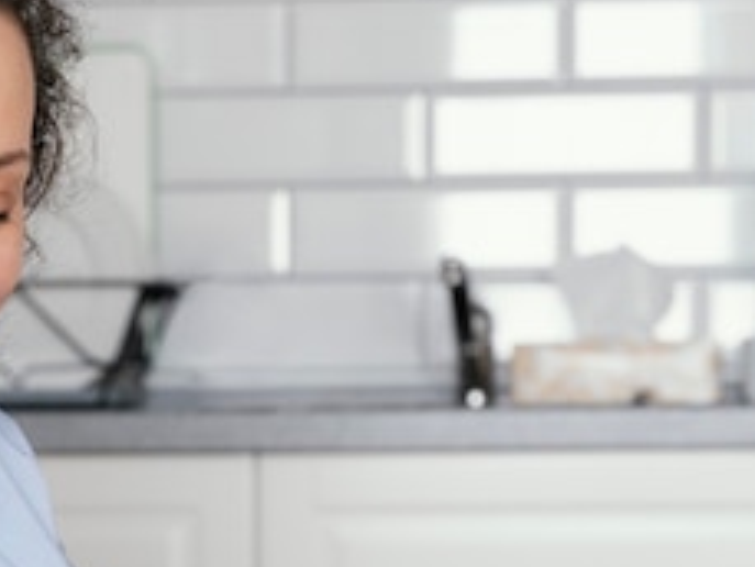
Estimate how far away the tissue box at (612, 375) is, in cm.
449.0
